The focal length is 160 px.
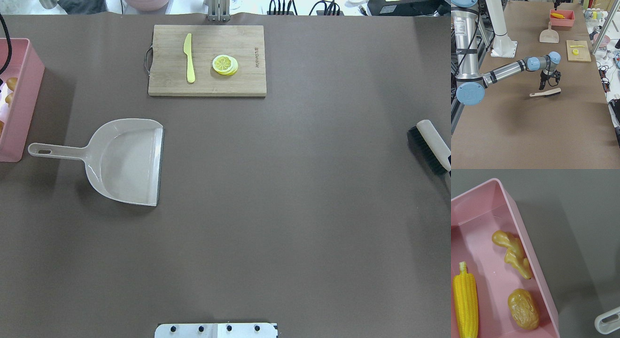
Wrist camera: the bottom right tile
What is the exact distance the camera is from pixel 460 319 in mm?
373

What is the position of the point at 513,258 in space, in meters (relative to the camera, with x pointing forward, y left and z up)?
(0.372, 0.050, -0.012)

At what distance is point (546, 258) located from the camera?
388 millimetres

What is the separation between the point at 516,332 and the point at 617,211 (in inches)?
14.43

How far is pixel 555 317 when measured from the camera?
1.056 ft

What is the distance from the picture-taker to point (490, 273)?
0.417 m

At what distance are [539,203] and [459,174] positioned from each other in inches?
8.80

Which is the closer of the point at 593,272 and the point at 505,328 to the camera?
the point at 593,272

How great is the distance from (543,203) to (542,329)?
0.286m

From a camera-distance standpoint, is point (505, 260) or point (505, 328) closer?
point (505, 260)

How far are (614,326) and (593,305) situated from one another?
0.088m

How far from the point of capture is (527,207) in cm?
39.4

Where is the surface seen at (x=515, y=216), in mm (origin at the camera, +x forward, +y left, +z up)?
(315, 38, 71)

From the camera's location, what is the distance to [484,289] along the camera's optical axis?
0.421 m

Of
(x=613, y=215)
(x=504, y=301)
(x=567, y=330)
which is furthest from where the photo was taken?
(x=504, y=301)

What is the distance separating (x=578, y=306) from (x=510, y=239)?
220 millimetres

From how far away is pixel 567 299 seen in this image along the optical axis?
38.0cm

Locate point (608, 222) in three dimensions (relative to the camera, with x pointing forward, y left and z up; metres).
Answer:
(0.357, -0.161, 0.069)

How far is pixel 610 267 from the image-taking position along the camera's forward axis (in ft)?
1.176

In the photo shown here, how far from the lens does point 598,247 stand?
1.189 ft

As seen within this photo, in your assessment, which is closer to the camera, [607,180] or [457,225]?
[607,180]

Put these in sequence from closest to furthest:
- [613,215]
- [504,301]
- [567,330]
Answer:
1. [613,215]
2. [567,330]
3. [504,301]

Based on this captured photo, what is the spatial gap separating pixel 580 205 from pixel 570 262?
5.18 inches
